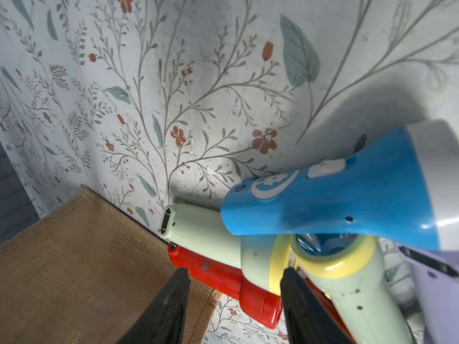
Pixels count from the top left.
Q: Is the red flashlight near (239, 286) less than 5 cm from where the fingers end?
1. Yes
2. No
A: 2
